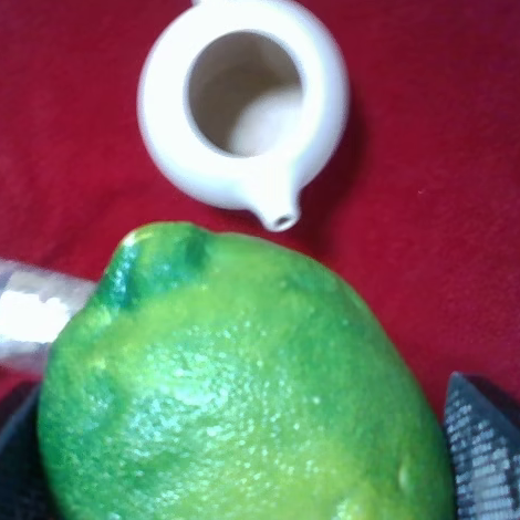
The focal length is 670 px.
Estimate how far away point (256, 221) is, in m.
0.327
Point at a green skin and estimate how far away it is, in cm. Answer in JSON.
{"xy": [222, 384], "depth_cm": 8.9}
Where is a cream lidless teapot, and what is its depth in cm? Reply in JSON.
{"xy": [242, 87], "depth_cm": 32.1}
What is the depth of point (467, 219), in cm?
32.9
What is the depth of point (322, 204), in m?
0.327
